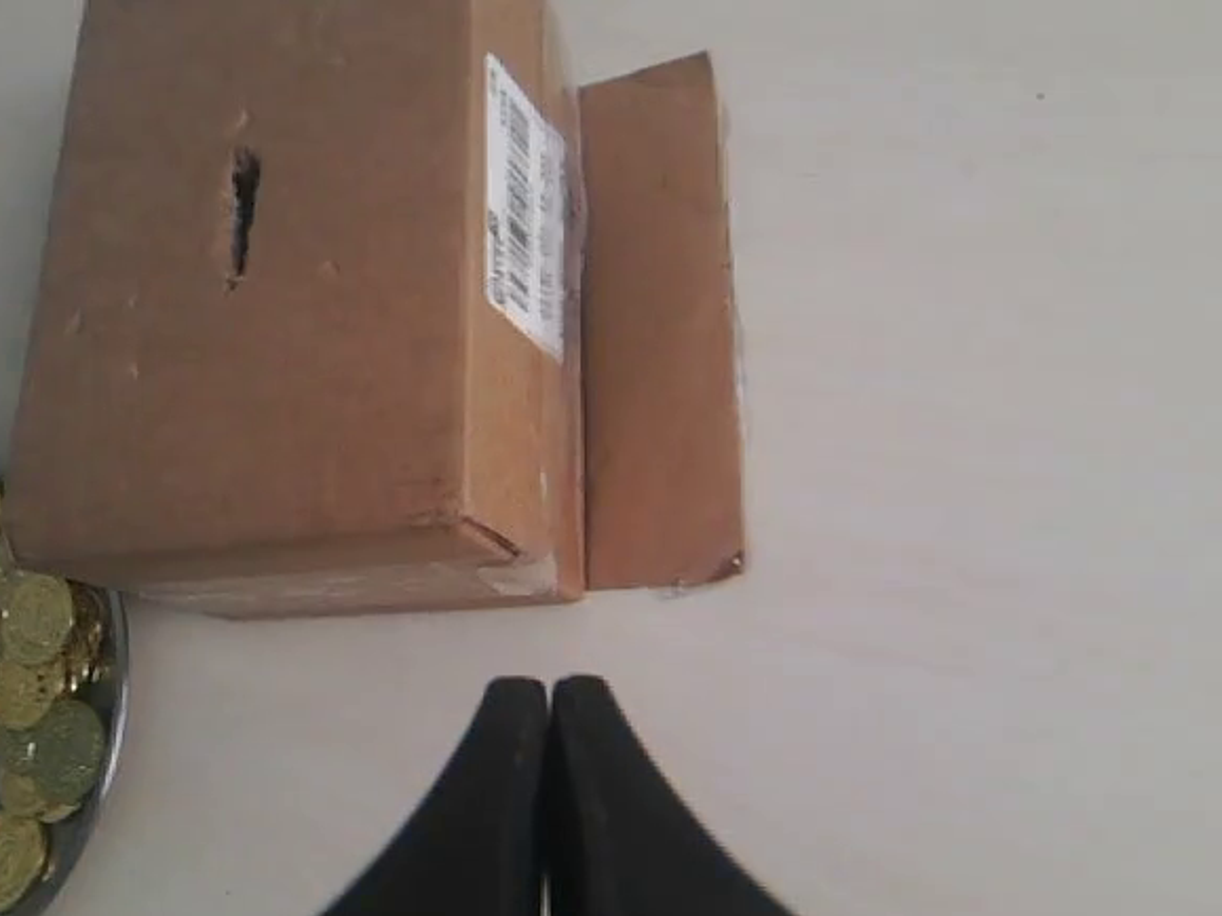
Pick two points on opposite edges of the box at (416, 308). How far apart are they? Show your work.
True size ~ 21.0 cm
Endpoints: (36, 308), (731, 308)
Size in pixels = 731 - 36 = 695 px
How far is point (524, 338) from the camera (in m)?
0.277
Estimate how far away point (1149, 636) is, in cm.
28.1
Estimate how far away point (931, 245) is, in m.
0.333
